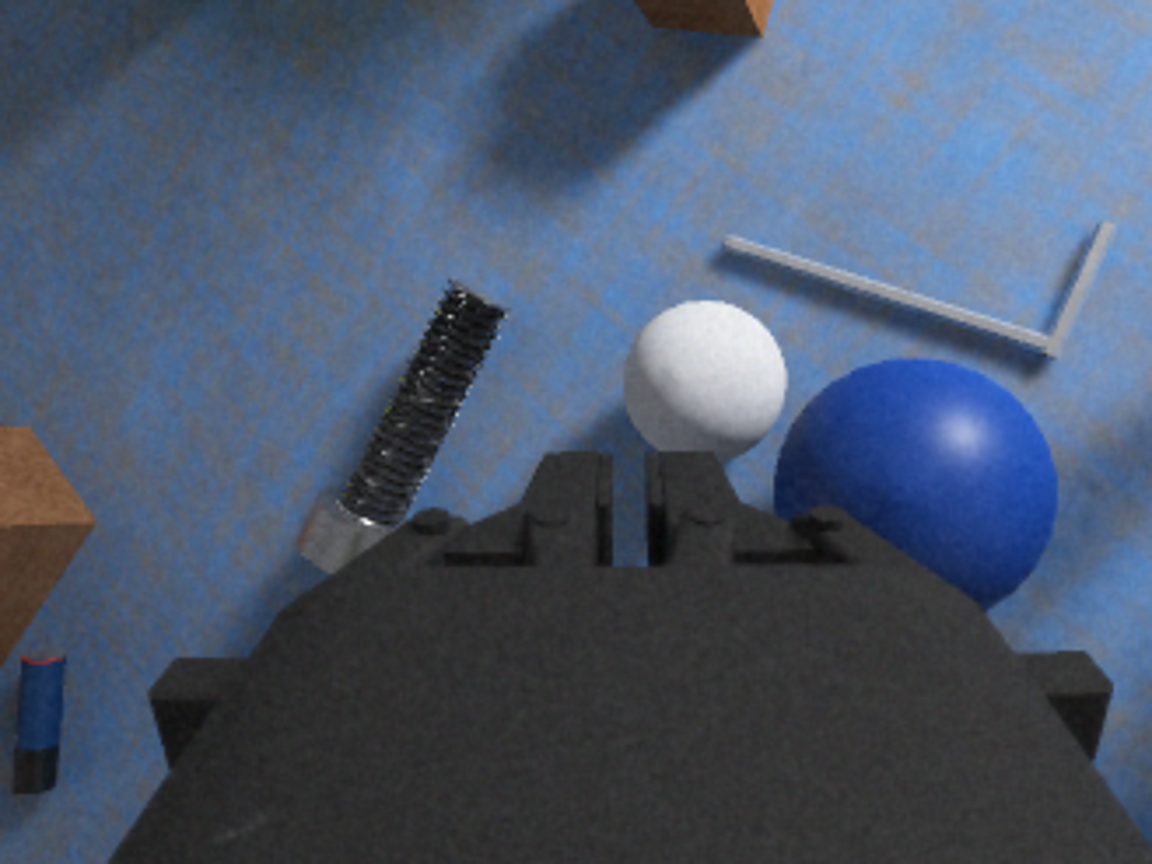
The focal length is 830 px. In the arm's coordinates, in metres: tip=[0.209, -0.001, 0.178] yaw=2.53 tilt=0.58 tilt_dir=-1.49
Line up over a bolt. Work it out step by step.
Bolt: at (404, 432)
Going straight down, the gripper lands at: (763, 491)
Error right in the image ≈ -0.098 m
Error up in the image ≈ 0.017 m
Image right, in the arm's axes = (cos(yaw), sin(yaw)) = (cos(2.53), sin(2.53)) = (-0.819, 0.574)
Image up, in the arm's axes = (-sin(yaw), cos(yaw)) = (-0.574, -0.819)
Move = error right × image right + error up × image up = -0.098 × (-0.819, 0.574) + 0.017 × (-0.574, -0.819) = (0.071, -0.070) m
Target = tip + move = (0.209, -0.001) + (0.071, -0.070) = (0.280, -0.071) m
Length of the move = √(0.071² + (-0.070)²) = 0.100 m
Lined up before the move (within 0.02 m)? 0.100 ≥ 0.02, so no
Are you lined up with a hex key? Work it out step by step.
Hex key: at (950, 313)
Going straight down, the gripper lands at: (763, 491)
Error right in the image ≈ 0.046 m
Error up in the image ≈ 0.042 m
Image right, in the arm's axes = (cos(yaw), sin(yaw)) = (cos(2.53), sin(2.53)) = (-0.819, 0.574)
Image up, in the arm's axes = (-sin(yaw), cos(yaw)) = (-0.574, -0.819)
Move = error right × image right + error up × image up = 0.046 × (-0.819, 0.574) + 0.042 × (-0.574, -0.819) = (-0.062, -0.008) m
Target = tip + move = (0.209, -0.001) + (-0.062, -0.008) = (0.147, -0.009) m
Length of the move = √((-0.062)² + (-0.008)²) = 0.063 m
Lined up (within 0.02 m)? 0.063 ≥ 0.02, so no
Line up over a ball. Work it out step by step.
Ball: at (705, 379)
Going straight down, the gripper lands at: (763, 491)
Error right in the image ≈ -0.004 m
Error up in the image ≈ 0.025 m
Image right, in the arm's axes = (cos(yaw), sin(yaw)) = (cos(2.53), sin(2.53)) = (-0.819, 0.574)
Image up, in the arm's axes = (-sin(yaw), cos(yaw)) = (-0.574, -0.819)
Move = error right × image right + error up × image up = -0.004 × (-0.819, 0.574) + 0.025 × (-0.574, -0.819) = (-0.011, -0.023) m
Target = tip + move = (0.209, -0.001) + (-0.011, -0.023) = (0.198, -0.024) m
Length of the move = √((-0.011)² + (-0.023)²) = 0.025 m
Lined up before the move (within 0.02 m)? 0.025 ≥ 0.02, so no
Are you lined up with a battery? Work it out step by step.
Battery: at (40, 722)
Going straight down, the gripper lands at: (763, 491)
Error right in the image ≈ -0.270 m
Error up in the image ≈ -0.084 m
Image right, in the arm's axes = (cos(yaw), sin(yaw)) = (cos(2.53), sin(2.53)) = (-0.819, 0.574)
Image up, in the arm's axes = (-sin(yaw), cos(yaw)) = (-0.574, -0.819)
Move = error right × image right + error up × image up = -0.270 × (-0.819, 0.574) + (-0.084) × (-0.574, -0.819) = (0.269, -0.086) m
Target = tip + move = (0.209, -0.001) + (0.269, -0.086) = (0.478, -0.087) m
Length of the move = √(0.269² + (-0.086)²) = 0.282 m
Lined up (within 0.02 m)? 0.282 ≥ 0.02, so no
